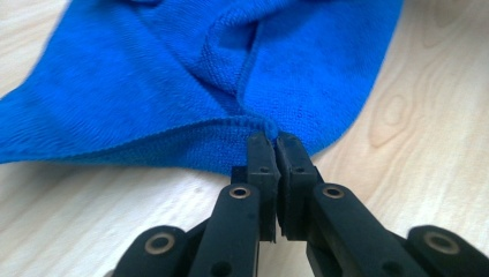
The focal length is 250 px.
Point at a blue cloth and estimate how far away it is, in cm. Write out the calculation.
Pixel: (168, 76)
Edge pixels: (19, 87), (370, 87)
Size in pixels = 370 - 19 = 351 px
True size ≈ 18.9 cm
Depth = focal length * true size / size in pixels = 250 * 18.9 / 351 = 13.5 cm
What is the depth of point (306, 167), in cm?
7.9
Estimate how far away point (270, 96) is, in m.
0.13
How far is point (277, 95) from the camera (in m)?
0.13
